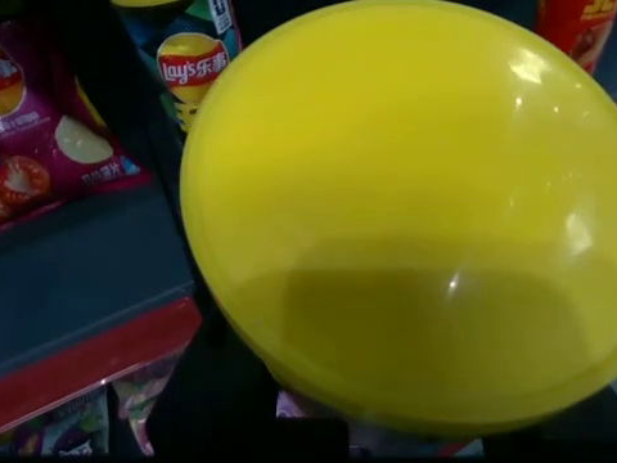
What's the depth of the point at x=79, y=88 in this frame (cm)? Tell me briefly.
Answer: The estimated depth of the point at x=79, y=88 from the camera is 46.0 cm.
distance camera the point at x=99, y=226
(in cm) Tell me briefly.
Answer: The distance from the camera to the point at x=99, y=226 is 41.9 cm.
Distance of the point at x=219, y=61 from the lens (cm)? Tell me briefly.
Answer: The range from the camera to the point at x=219, y=61 is 26.0 cm.
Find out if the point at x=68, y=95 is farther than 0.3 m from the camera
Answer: Yes.
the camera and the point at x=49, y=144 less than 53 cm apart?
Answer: Yes.
